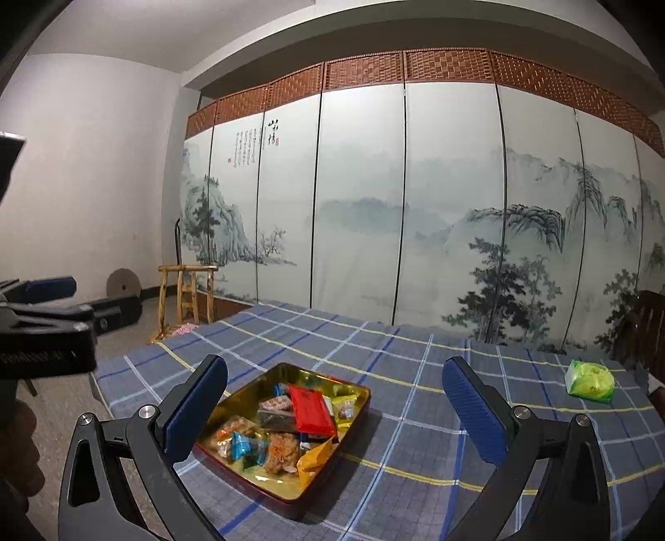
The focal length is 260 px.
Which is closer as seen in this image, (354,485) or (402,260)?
(354,485)

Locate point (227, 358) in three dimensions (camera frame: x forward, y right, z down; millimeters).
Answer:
(525, -238, 172)

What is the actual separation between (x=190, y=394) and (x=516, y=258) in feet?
4.123

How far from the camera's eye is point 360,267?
1.331 metres

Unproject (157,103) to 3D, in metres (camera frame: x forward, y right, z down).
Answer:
(2.058, -2.229, -2.254)

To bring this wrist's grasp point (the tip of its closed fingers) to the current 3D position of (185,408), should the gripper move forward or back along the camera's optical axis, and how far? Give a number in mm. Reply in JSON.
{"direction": "back", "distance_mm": 59}

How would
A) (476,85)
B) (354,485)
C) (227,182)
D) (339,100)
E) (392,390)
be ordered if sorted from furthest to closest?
(227,182) → (339,100) → (476,85) → (392,390) → (354,485)

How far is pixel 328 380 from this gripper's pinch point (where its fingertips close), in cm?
31.1

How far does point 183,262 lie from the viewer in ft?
6.859

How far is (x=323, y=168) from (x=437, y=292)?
89.4 cm

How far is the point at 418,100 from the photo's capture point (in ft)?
3.325

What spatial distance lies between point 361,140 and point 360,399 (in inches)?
48.80

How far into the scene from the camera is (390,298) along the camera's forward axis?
50.60 inches

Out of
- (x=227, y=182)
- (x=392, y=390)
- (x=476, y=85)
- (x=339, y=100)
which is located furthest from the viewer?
(x=227, y=182)

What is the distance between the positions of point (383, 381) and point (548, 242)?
1053mm

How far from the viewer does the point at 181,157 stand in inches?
101.60

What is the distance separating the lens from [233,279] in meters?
1.845

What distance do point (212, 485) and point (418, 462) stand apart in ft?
0.893

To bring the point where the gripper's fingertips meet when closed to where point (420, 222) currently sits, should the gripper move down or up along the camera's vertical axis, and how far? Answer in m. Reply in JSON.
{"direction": "up", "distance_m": 0.322}

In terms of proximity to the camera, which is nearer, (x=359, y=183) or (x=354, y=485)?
(x=354, y=485)

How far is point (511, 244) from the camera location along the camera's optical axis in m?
0.953

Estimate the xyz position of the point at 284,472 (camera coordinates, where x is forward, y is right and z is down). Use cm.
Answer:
(24.9, -6.1, 23.5)

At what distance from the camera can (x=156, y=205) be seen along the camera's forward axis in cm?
249.6

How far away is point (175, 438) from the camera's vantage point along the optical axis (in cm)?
6.0

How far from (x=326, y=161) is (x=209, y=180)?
1064mm

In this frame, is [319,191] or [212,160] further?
[212,160]

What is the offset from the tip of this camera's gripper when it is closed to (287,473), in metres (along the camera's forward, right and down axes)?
(0.119, -0.057, 0.200)
